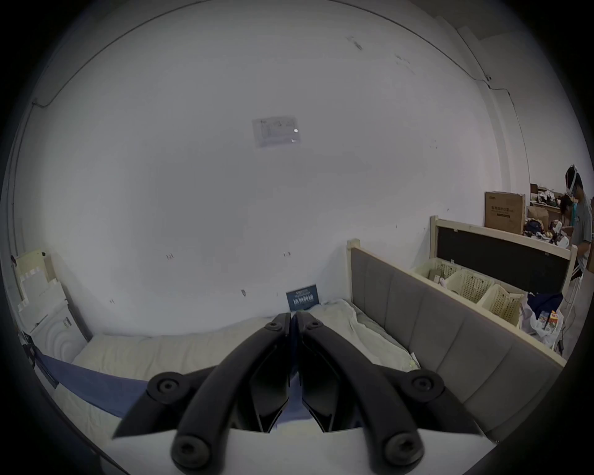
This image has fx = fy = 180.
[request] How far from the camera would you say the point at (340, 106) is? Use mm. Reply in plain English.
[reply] About 806 mm.
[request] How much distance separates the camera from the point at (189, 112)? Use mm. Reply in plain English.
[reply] 636 mm from the camera.
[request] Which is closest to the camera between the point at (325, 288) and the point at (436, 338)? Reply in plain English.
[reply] Going with the point at (436, 338).
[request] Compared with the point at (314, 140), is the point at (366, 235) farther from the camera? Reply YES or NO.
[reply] YES
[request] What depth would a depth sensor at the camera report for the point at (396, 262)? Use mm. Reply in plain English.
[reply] It's about 1086 mm away.
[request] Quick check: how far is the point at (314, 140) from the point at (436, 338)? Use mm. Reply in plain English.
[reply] The distance is about 973 mm.
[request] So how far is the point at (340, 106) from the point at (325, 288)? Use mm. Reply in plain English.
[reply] Close to 1069 mm.
